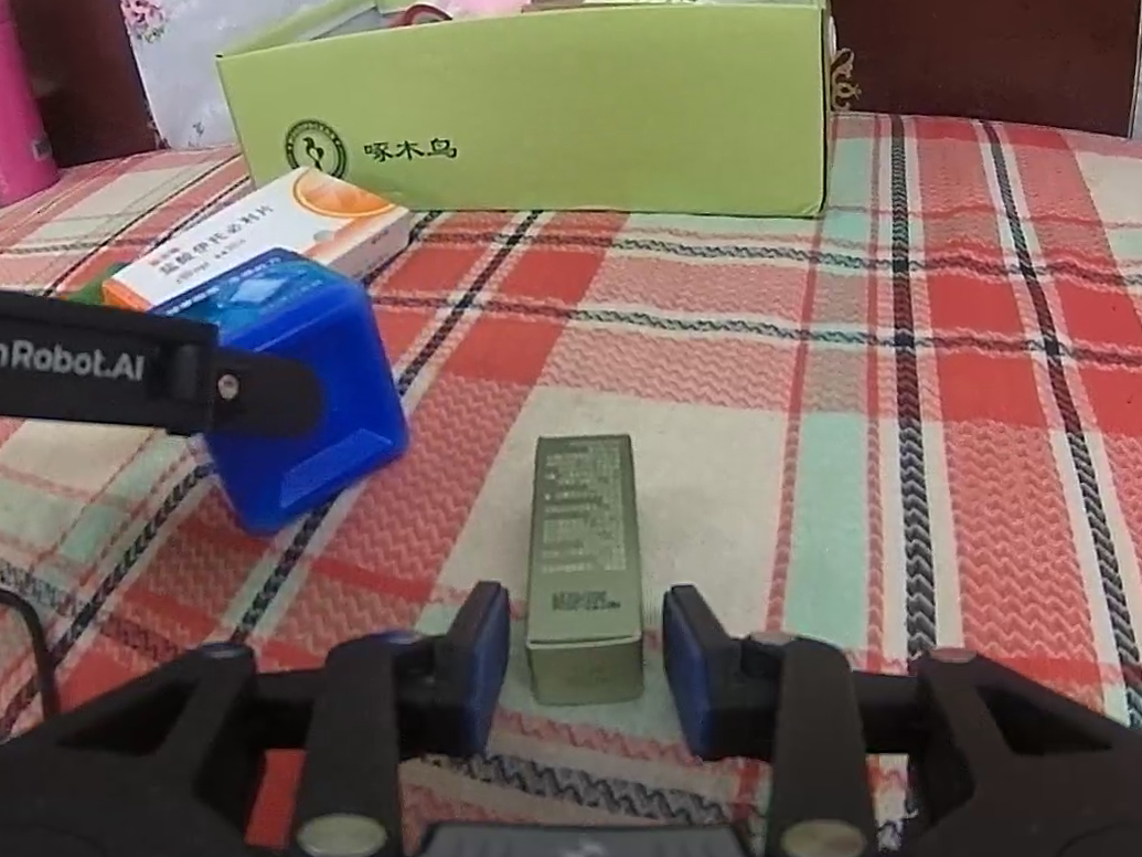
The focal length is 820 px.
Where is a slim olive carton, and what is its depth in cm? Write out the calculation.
Position in the image: (585, 558)
Opposite edges: (529, 569), (641, 569)
Size in pixels = 641 − 529 = 112 px
Physical size ≈ 2.0 cm
Distance = focal length × physical size ÷ size in pixels = 820 × 2.0 ÷ 112 = 14.6 cm
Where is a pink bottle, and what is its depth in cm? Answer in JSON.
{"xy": [1, 95], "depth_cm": 52.3}
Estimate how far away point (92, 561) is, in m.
0.20
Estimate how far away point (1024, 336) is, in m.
0.24
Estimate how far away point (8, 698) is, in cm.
16.5
